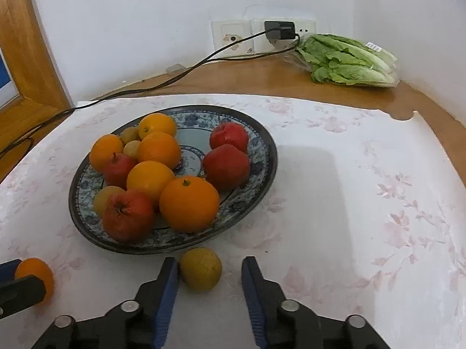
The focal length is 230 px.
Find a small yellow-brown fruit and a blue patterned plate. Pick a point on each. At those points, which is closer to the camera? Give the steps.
Small yellow-brown fruit: at (201, 269), depth ≈ 11.4 cm
Blue patterned plate: at (263, 149), depth ≈ 17.5 cm
Compare the depths: 11.4 < 17.5
Closer to the camera: small yellow-brown fruit
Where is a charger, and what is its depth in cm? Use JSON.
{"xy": [279, 31], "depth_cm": 33.9}
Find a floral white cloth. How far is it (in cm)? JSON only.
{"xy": [377, 216], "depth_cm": 13.3}
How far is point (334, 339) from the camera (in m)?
0.062
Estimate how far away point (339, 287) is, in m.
0.111
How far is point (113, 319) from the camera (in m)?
0.068
